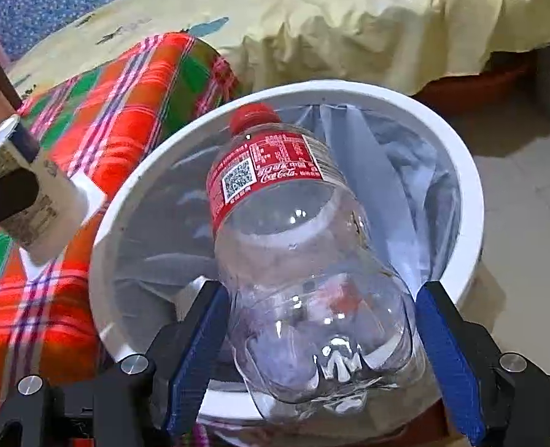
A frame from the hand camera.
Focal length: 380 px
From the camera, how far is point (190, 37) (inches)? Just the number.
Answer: 19.8
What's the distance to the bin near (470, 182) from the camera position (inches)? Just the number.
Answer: 6.8
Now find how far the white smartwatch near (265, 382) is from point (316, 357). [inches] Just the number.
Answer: can't see any white smartwatch
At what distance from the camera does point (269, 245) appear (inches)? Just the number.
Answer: 4.7
